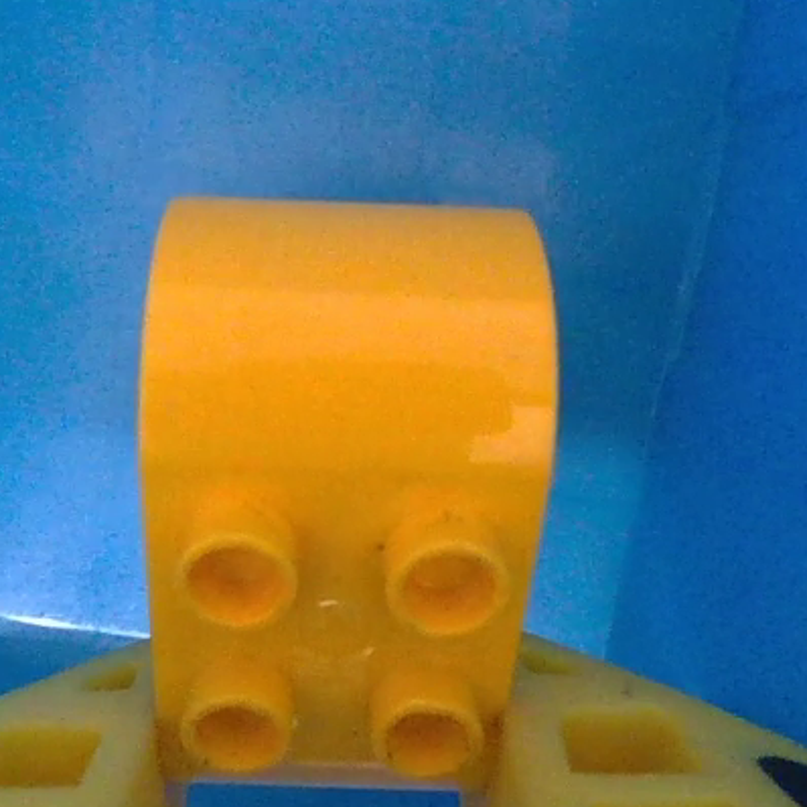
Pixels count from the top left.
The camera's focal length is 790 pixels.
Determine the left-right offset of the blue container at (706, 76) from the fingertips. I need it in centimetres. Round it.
right: 6 cm
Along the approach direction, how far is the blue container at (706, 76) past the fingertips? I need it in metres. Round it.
0.05 m
